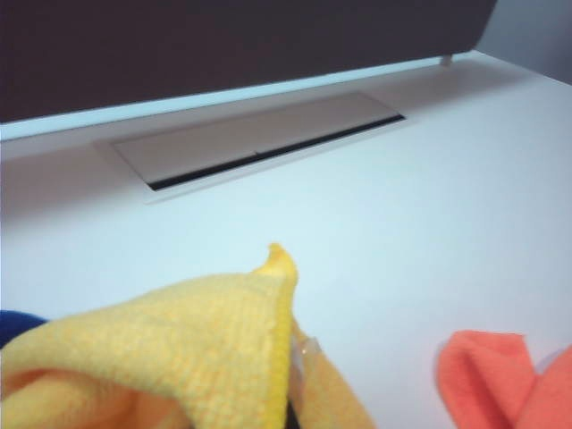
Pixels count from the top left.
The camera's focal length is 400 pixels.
The camera sees point 18,154 at a depth of 36.6 centimetres.
In the depth comparison of point 80,37 and point 102,222, the closer one is point 102,222.
Between point 83,77 and point 116,115, the more distant from the lens is point 116,115.
From where the picture was taken, point 9,164 is about 35.1 centimetres away.
The picture puts point 521,190 at a depth of 45.2 centimetres.
